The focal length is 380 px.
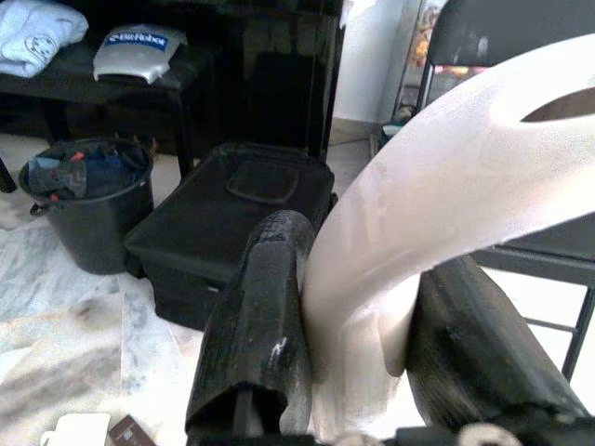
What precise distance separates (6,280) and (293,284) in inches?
45.74

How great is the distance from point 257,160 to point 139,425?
0.672 metres

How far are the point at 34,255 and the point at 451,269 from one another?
47.57 inches

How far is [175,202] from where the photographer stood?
868 mm

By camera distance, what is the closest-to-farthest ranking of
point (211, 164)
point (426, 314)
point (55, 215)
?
point (426, 314), point (55, 215), point (211, 164)

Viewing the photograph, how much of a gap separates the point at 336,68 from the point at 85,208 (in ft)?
2.277

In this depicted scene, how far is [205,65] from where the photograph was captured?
94.0 centimetres

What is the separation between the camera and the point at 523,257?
1.812 ft

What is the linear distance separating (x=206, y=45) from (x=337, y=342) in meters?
1.084

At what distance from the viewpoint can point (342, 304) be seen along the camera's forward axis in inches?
2.39

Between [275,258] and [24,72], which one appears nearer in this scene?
[275,258]

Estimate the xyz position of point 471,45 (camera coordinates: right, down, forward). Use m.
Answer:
(0.319, -0.318, 0.689)

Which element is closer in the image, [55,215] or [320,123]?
[55,215]

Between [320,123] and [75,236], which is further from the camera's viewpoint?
[320,123]

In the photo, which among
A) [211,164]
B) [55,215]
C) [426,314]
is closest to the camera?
[426,314]

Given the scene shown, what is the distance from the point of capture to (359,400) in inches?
2.89

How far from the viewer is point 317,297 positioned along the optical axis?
0.208ft

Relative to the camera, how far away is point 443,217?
0.068 metres

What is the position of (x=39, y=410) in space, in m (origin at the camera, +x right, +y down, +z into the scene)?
(-0.502, 0.373, 0.732)

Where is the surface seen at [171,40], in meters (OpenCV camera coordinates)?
(-0.305, -0.430, 0.907)

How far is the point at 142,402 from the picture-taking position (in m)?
0.751

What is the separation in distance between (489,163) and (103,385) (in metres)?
0.902

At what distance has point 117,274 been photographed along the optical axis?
98.3 cm
